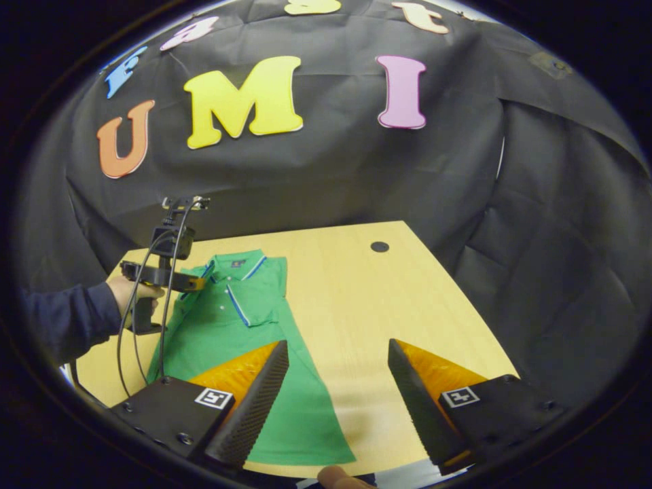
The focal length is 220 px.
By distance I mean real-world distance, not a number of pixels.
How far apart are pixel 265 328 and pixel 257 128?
22.69 inches

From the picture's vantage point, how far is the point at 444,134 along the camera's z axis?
1.803ft

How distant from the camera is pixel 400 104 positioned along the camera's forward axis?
48.9cm

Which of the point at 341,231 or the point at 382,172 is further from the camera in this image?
the point at 341,231

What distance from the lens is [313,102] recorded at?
48.8 cm

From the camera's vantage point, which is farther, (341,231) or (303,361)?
(341,231)

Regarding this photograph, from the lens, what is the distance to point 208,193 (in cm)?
59.8

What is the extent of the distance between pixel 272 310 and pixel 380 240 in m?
0.394

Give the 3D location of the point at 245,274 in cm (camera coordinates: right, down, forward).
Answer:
(-20.9, 8.7, 53.4)

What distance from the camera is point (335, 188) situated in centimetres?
65.4

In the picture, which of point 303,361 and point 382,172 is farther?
point 382,172

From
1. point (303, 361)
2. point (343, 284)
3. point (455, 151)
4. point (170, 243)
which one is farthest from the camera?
point (455, 151)

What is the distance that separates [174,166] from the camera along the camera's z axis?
52.0 cm

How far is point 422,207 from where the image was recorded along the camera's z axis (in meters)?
0.719

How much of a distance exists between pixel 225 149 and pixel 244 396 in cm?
65.9

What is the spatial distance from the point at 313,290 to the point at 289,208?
0.327 metres

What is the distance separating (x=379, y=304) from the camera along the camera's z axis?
427 mm

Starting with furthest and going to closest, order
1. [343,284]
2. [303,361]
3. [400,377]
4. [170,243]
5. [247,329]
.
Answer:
[343,284]
[247,329]
[303,361]
[170,243]
[400,377]

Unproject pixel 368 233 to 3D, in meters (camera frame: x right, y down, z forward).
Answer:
(0.136, -0.041, 0.690)

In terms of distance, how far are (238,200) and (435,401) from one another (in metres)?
0.696

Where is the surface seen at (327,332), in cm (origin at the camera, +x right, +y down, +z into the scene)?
(0.2, 18.5, 37.7)

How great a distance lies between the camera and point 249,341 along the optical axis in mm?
358

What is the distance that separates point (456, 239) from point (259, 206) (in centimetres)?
77.8
